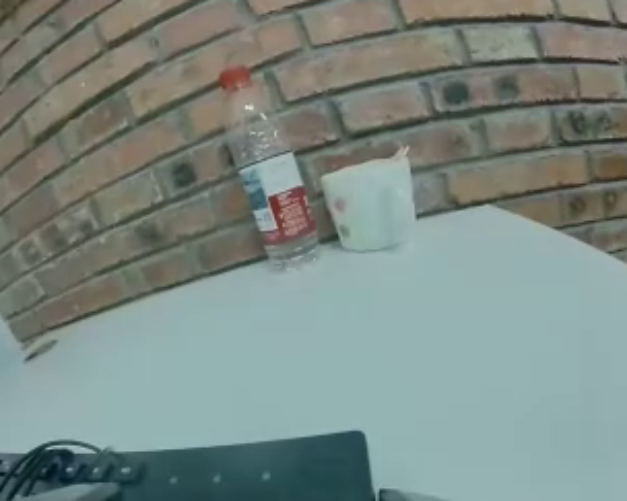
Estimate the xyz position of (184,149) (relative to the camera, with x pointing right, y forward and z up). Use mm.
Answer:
(-163, 399, 140)

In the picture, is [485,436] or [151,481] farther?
[485,436]

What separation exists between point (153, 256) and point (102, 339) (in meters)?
0.148

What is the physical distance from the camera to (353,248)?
0.361 m

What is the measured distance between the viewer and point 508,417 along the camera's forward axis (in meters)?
0.114

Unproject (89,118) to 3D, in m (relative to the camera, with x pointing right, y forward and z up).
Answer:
(-0.297, 0.377, 0.206)

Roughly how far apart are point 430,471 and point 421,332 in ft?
0.319

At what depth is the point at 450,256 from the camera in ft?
0.941

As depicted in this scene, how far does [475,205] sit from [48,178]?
2.023 feet

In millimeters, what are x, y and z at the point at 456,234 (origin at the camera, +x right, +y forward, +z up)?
(154, 342, 22)

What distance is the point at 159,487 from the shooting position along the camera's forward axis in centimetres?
7.9

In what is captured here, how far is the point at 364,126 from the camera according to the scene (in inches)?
15.84

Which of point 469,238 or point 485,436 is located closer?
point 485,436

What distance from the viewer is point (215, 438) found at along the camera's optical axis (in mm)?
136

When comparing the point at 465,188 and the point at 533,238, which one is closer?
the point at 533,238

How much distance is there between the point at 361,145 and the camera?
0.408 m

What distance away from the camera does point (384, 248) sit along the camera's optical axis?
1.142 feet

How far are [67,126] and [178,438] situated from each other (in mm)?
468

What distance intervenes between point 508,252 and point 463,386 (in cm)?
17.6

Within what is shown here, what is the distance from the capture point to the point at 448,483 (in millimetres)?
91

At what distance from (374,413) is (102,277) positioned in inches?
18.83

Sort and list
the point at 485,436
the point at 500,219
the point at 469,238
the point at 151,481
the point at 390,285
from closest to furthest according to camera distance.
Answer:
the point at 151,481
the point at 485,436
the point at 390,285
the point at 469,238
the point at 500,219

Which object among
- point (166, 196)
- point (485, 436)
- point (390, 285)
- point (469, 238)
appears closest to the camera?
point (485, 436)
